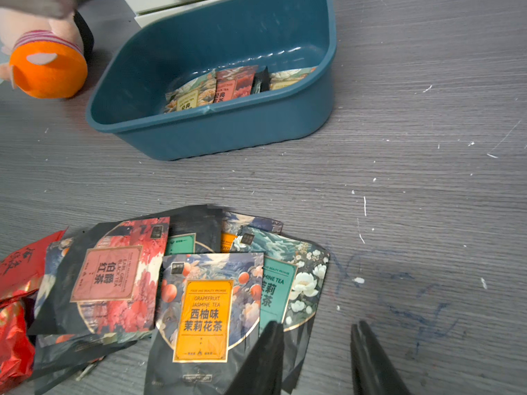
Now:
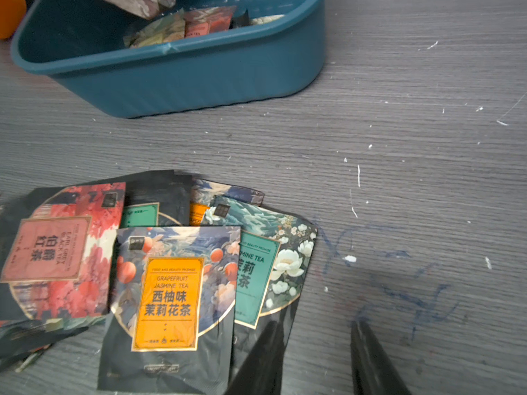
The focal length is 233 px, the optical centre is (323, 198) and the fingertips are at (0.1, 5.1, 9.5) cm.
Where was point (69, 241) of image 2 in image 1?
[124, 267]
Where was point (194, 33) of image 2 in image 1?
[224, 89]
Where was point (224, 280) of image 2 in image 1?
[250, 299]
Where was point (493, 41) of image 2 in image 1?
[481, 83]
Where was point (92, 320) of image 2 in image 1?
[140, 334]
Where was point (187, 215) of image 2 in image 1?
[218, 243]
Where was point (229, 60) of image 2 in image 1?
[254, 114]
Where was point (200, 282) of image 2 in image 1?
[230, 301]
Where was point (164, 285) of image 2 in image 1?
[200, 304]
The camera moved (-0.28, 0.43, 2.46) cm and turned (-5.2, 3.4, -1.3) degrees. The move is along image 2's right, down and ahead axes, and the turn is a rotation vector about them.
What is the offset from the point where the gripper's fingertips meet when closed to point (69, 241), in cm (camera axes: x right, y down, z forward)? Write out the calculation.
Same point in image 1: (124, 267)
Lens distortion: small
Without the rotation = (124, 267) rotated by (5.2, -3.4, 1.3) degrees = (102, 243)
Shift in x = 102 - 69 = 33 px
Pixels from centre = 102 - 323 = -221 px
Depth = (focal length * move right - pixels from centre * move ahead) / shift = (233 * (-0.28) - (-221) * 2.46) / 33 = (-65.24 - (-543.66)) / 33 = 478.42 / 33 = 14.5 cm
Right of the camera ~ -15.9 cm
Down from the camera ~ 2.5 cm
From the fingertips = (right, down, depth) - fingertips = (-15.9, 2.5, 14.5) - (0.1, 5.1, 9.5) = (-16.0, -2.6, 5.0) cm
Between the fingers? no
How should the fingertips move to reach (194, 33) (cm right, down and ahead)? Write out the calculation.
Same point in image 1: (224, 89)
Lens distortion: small, but non-square pixels can throw off triangulation
Depth by eye ~ 21.4 cm
Right of the camera ~ -11.8 cm
Down from the camera ~ -14.1 cm
From the fingertips = (right, down, depth) - fingertips = (-11.8, -14.1, 21.4) - (0.1, 5.1, 9.5) = (-11.9, -19.2, 11.9) cm
Between the fingers? no
